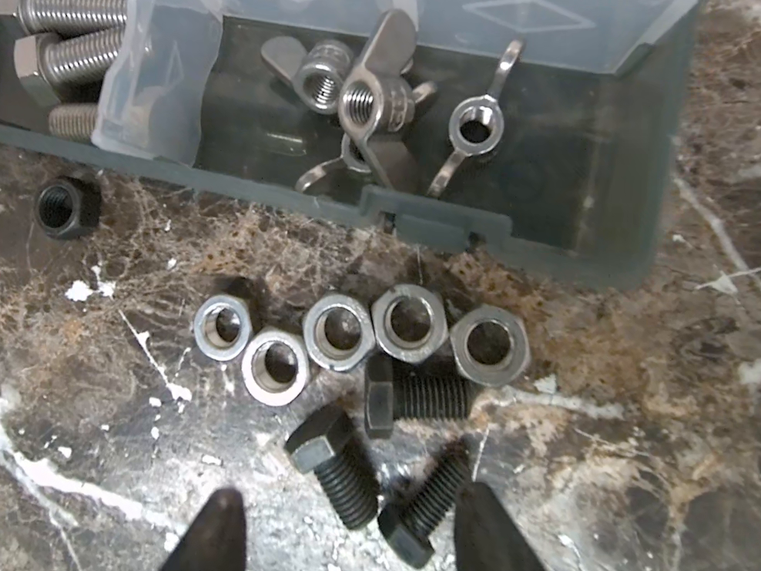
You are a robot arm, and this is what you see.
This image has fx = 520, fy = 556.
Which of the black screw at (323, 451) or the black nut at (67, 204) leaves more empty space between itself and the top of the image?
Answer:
the black screw
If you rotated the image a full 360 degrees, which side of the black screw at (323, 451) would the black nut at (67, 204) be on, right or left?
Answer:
left
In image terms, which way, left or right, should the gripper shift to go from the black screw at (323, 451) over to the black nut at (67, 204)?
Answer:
left
